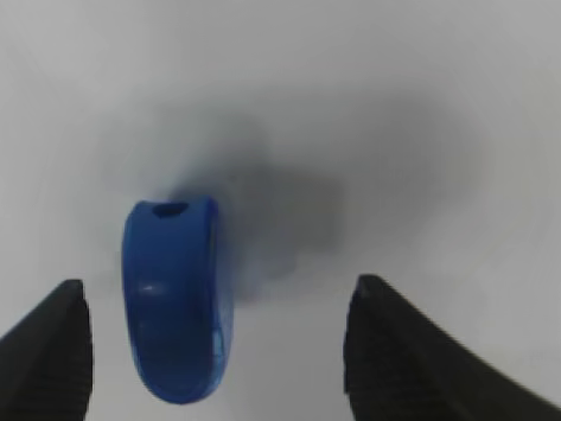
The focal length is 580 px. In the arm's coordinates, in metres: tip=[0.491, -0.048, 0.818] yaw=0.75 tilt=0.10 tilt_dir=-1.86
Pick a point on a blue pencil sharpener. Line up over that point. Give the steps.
Blue pencil sharpener: pixel (174, 297)
Spot straight below the gripper: (215, 294)
Error right in the picture ≈ -0.007 m
Error up in the picture ≈ 0.003 m
Picture right, in the arm's axes = (cos(yaw), sin(yaw)) = (cos(0.75), sin(0.75)) = (0.732, 0.682)
Picture up, in the arm's axes = (-sin(yaw), cos(yaw)) = (-0.682, 0.732)
Move = error right × picture right + error up × picture up = -0.007 × (0.732, 0.682) + 0.003 × (-0.682, 0.732) = (-0.007, -0.003) m
Goal = tip + move = (0.491, -0.048) + (-0.007, -0.003) = (0.484, -0.051) m
Length of the move = √((-0.007)² + (-0.003)²) = 0.008 m
Lined up before moving (within 0.02 m)? 0.008 < 0.02, so yes
